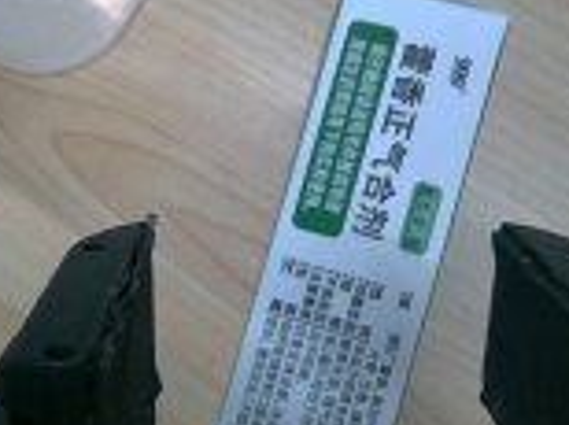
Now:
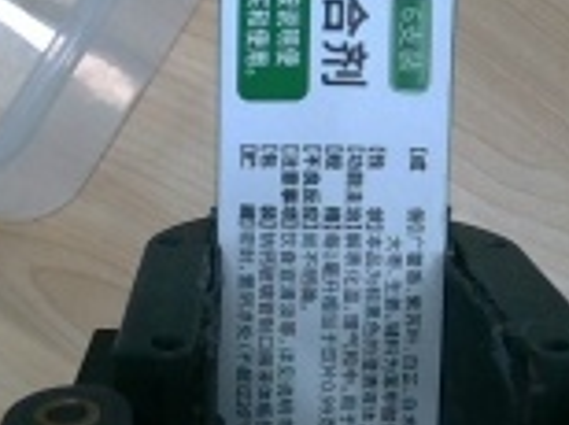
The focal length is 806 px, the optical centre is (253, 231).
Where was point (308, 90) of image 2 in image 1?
moved
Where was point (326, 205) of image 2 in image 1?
moved
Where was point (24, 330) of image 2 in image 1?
[44, 211]
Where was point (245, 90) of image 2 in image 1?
moved
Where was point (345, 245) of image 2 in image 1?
moved
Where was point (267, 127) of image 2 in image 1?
moved
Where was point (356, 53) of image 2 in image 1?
moved
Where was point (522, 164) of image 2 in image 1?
out of view
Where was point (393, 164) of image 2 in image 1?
moved
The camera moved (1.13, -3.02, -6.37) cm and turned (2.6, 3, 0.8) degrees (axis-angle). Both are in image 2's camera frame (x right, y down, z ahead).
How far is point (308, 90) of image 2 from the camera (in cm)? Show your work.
Same point in image 1: it moved, so can't triangulate
Estimated depth ~ 9.6 cm
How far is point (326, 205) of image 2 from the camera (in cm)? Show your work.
Same point in image 1: it moved, so can't triangulate
Estimated depth ~ 9.6 cm
